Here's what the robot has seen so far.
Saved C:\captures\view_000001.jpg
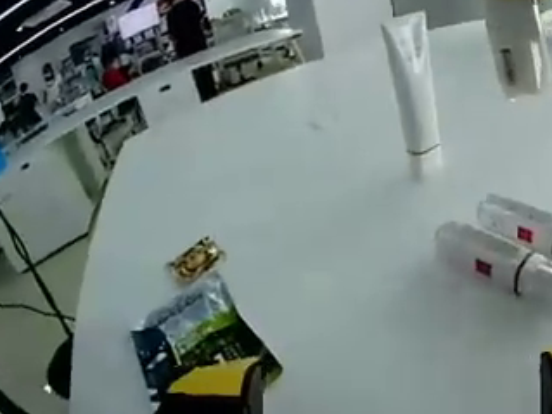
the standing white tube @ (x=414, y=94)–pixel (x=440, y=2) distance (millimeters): 3165
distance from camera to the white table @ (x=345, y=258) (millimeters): 332
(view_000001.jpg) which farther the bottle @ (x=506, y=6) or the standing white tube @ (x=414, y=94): standing white tube
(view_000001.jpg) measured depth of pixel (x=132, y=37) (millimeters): 4335
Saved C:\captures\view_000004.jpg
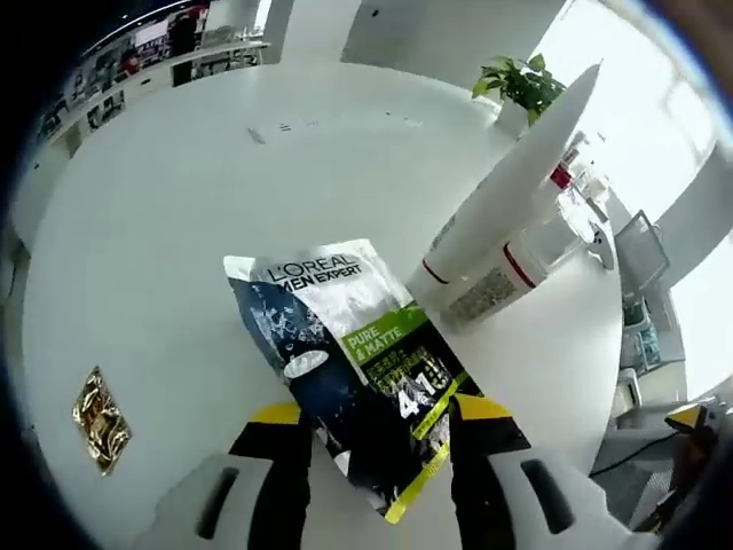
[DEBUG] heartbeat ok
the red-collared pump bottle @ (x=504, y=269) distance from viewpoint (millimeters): 112
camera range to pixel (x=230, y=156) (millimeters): 201
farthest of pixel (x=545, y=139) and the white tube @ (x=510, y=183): white tube @ (x=510, y=183)
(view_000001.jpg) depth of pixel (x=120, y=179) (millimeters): 765
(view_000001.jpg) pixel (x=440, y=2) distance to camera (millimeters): 2685
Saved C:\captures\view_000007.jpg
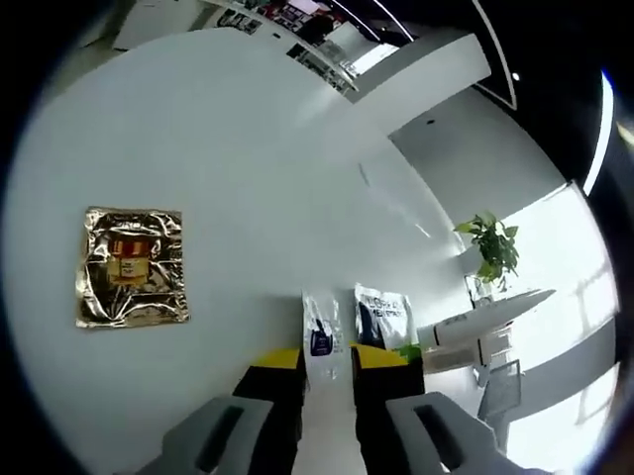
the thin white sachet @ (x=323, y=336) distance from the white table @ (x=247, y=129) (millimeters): 198
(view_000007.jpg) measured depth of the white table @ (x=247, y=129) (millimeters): 173
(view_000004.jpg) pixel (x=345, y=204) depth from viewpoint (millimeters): 209
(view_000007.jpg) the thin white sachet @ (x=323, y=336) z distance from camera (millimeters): 130
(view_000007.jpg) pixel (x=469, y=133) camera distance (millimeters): 2080
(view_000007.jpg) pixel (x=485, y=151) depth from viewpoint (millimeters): 1922
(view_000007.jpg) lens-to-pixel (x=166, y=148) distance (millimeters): 102
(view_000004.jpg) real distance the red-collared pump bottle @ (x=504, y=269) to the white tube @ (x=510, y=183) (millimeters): 45
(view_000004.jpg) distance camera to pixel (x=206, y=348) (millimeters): 120
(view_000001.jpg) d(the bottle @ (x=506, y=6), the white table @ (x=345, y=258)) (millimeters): 259
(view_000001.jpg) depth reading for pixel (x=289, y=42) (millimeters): 2526
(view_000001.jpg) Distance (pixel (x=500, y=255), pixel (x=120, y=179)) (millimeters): 749
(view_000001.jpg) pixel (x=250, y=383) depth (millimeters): 98
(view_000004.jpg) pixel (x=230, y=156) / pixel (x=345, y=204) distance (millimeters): 150
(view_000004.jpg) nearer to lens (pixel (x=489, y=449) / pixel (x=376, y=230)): pixel (x=489, y=449)
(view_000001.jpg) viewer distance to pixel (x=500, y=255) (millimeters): 233
